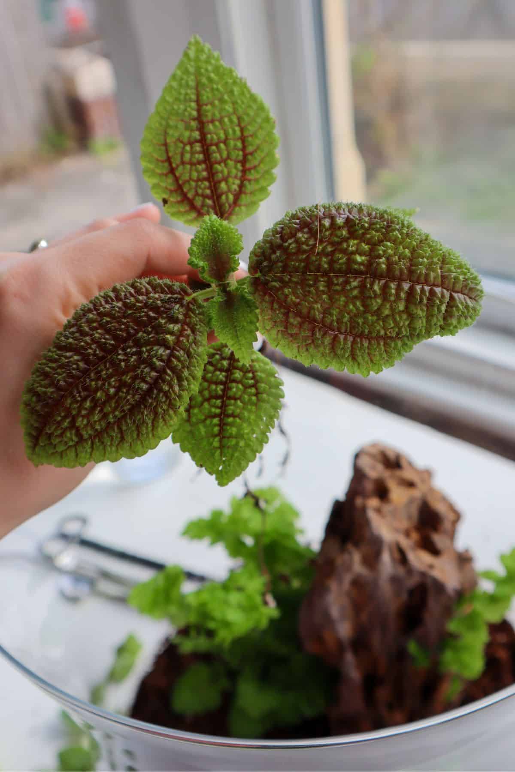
What width must the gripper clear to close on the green textured leaf at (357, 286)? Tell me briefly.
=> Around 4.9 cm across.
Give me the range from the camera to the green textured leaf at (357, 286). Tell me briefly.
=> That's 31.5 cm.
Would the pilea moon valley cutting at (284, 297) go between two walls 10 cm apart? Reply YES or NO.
=> NO.
how far away is the pilea moon valley cutting at (284, 297) from the camera in this shot
Tell me briefly.
=> The depth is 32.5 cm.
